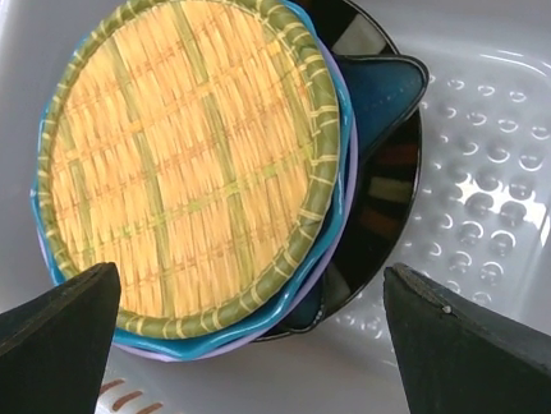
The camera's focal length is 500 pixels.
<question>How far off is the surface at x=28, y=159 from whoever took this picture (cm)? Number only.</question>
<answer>30.8</answer>
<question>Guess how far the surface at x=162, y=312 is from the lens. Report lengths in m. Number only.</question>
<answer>0.240</answer>
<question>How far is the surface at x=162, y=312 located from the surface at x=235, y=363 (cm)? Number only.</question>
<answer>6.1</answer>
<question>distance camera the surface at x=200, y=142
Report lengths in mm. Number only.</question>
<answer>253</answer>
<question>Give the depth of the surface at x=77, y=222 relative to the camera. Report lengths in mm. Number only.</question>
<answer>273</answer>
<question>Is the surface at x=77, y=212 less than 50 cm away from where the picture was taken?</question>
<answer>Yes.</answer>
